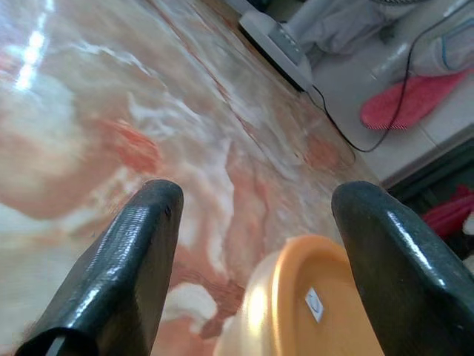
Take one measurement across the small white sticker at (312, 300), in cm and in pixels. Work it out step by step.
Actual span ~ 1.2 cm
Endpoints: (308, 291), (321, 317)
Span in pixels = sqrt((321 - 308)**2 + (317 - 291)**2) = 29 px
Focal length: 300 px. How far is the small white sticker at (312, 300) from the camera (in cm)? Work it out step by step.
Distance = focal length * actual span / span in pixels = 300 * 1.2 / 29 = 12.4 cm
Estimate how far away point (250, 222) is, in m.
0.22
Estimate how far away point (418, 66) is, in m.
0.70
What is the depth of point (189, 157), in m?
0.22
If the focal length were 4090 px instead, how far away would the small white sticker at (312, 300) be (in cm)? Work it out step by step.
Distance = focal length * actual span / span in pixels = 4090 * 1.2 / 29 = 169.2 cm
